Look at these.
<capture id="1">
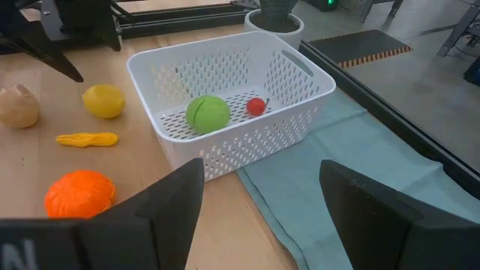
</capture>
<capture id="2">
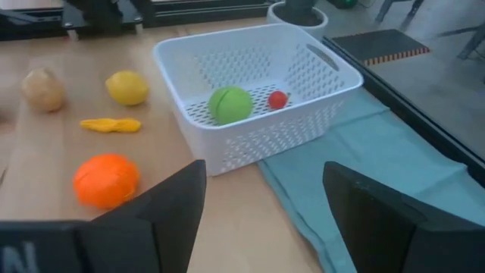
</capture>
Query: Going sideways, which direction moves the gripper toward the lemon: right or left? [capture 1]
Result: left
